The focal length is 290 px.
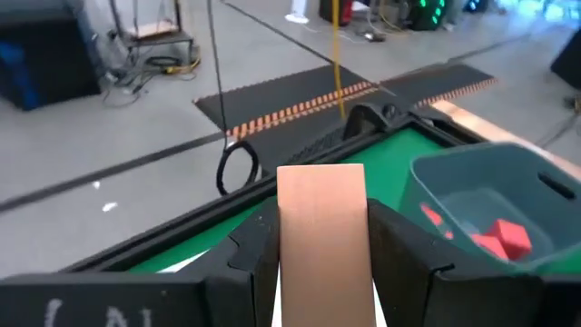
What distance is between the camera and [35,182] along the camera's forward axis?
4.567ft

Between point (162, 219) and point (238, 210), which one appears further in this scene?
point (162, 219)

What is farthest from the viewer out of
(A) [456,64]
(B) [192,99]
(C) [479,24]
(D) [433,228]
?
(C) [479,24]

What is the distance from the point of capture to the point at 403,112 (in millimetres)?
526

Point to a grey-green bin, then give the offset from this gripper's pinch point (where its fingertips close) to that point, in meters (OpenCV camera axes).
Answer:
[490,200], offset (0.257, 0.027, 0.285)

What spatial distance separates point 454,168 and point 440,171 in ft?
0.073

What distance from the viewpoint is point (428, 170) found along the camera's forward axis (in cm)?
34.5

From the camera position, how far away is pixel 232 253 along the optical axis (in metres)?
0.067

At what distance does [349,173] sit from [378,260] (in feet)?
0.095

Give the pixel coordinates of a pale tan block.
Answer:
(322, 228)

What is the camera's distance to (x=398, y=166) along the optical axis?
433 millimetres

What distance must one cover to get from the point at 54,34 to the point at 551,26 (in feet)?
20.400

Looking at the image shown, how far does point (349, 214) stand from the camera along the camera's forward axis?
0.096 meters

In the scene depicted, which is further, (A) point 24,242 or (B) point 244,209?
(A) point 24,242

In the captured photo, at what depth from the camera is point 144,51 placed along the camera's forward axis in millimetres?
2463

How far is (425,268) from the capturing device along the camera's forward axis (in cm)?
6.1

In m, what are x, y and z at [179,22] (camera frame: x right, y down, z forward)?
(-1.010, -1.279, 2.597)

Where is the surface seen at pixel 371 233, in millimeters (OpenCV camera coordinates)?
(25, 21, 93)

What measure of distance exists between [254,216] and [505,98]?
10.412 feet
